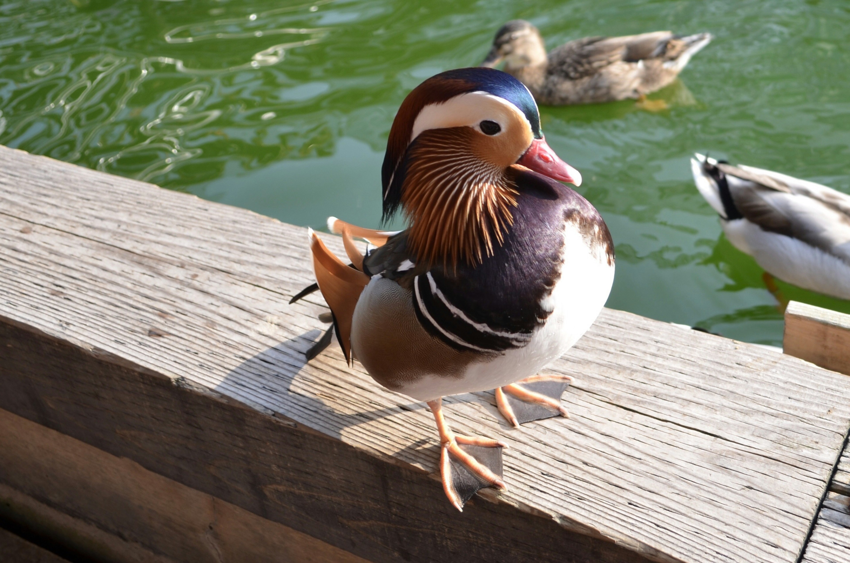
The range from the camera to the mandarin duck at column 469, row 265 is 0.61 m.
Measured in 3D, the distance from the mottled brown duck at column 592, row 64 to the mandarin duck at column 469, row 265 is 1.47 m.
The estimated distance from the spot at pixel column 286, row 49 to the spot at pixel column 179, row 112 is 0.30 m.
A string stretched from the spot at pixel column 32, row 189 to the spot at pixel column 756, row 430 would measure 0.63 m.
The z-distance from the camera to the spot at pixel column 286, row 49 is 2.15 m.
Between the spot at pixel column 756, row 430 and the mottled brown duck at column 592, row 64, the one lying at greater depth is the mottled brown duck at column 592, row 64.
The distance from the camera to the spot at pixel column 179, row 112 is 1.96 m.
